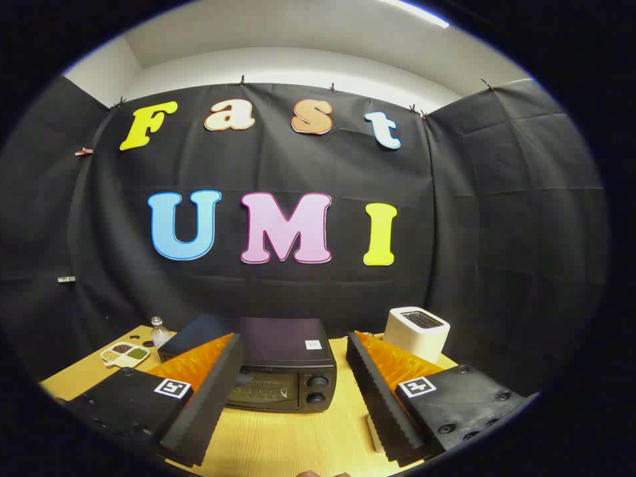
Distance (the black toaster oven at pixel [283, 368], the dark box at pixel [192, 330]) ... 230 millimeters
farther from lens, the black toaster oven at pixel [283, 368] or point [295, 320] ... point [295, 320]
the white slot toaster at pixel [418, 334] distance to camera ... 459 millimeters
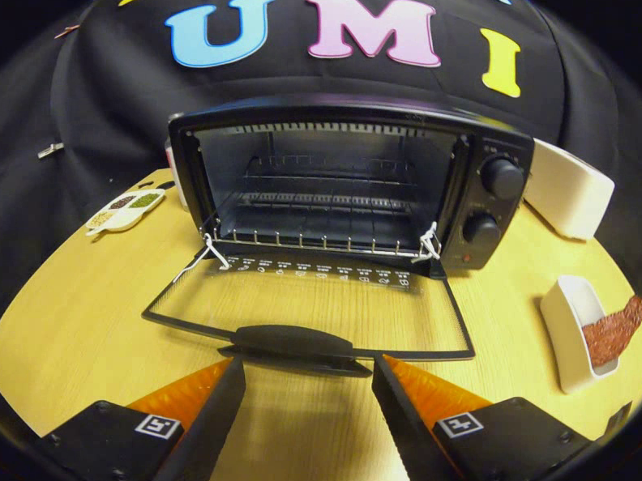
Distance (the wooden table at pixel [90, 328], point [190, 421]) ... 248 millimeters
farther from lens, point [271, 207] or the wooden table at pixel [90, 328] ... point [271, 207]
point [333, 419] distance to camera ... 144 millimeters
